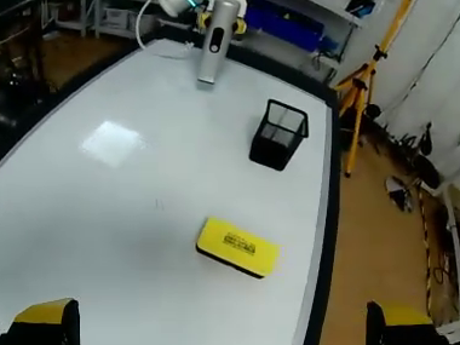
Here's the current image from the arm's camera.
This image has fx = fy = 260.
Input: What is the maximum extent of the yellow eraser? Round it.
Output: 11cm
Input: How wide does the hand have to open to take the yellow eraser? Round it.
Output: 5cm
